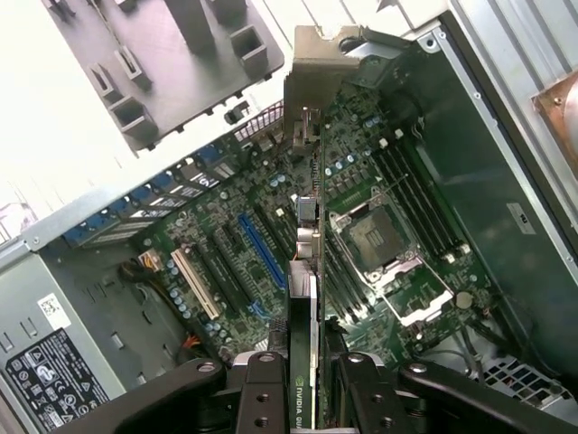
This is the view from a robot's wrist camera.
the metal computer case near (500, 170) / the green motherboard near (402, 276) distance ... 169 mm
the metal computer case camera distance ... 271 mm
